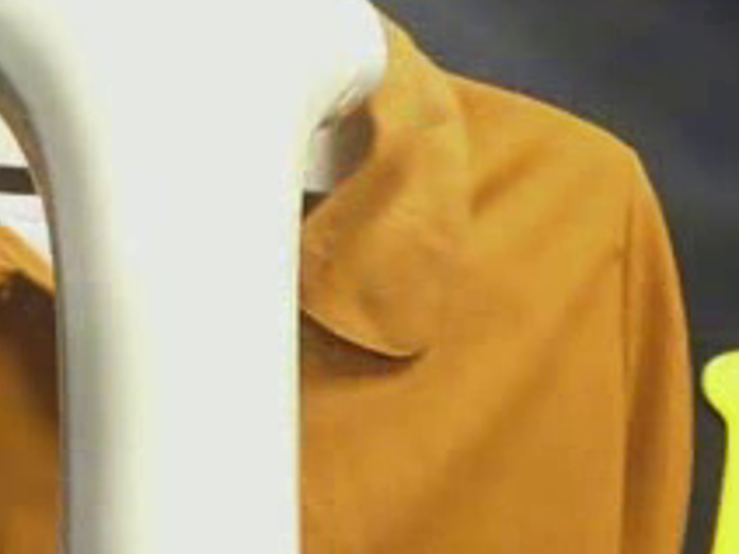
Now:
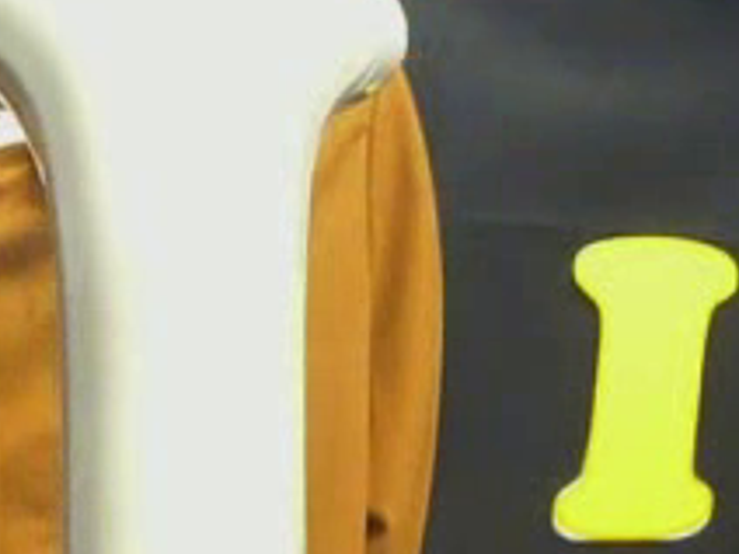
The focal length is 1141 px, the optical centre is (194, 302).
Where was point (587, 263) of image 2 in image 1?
[717, 375]
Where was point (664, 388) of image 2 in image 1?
out of view
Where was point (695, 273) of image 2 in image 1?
out of view
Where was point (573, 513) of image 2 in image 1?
out of view
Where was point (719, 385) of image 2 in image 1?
out of view
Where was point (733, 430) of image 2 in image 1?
out of view
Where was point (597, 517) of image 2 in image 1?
out of view
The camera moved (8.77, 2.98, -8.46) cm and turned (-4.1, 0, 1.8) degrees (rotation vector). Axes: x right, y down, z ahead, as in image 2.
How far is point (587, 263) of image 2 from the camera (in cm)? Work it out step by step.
Match in image 1: (717, 375)
Lens distortion: too large to triangulate
Depth by eye: about 97.7 cm
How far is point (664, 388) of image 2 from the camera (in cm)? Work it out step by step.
Match in image 1: out of view, so can't triangulate
Depth by eye: about 99.8 cm
